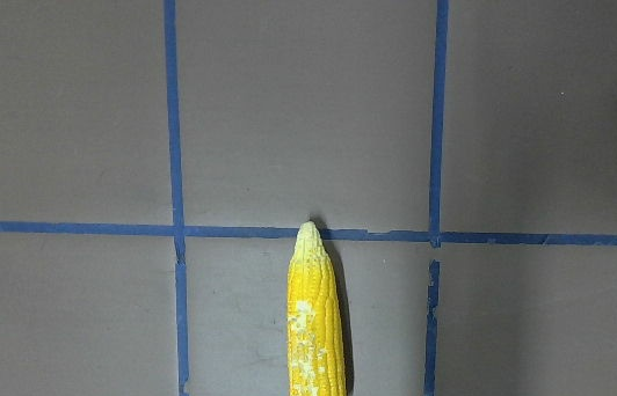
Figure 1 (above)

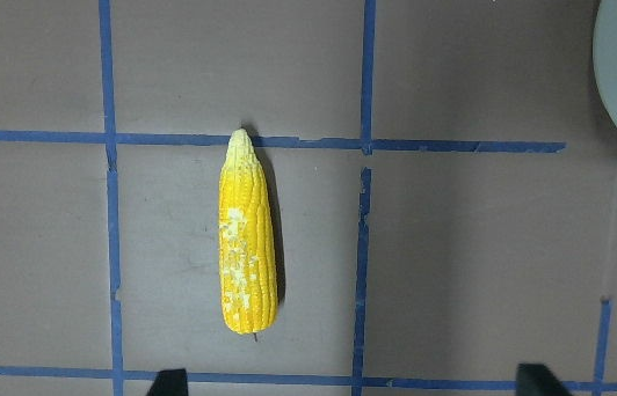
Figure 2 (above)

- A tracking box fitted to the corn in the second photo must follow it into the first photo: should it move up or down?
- down
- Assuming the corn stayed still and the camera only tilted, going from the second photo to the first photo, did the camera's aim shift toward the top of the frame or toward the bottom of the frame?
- toward the top of the frame
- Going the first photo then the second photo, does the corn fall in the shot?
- no
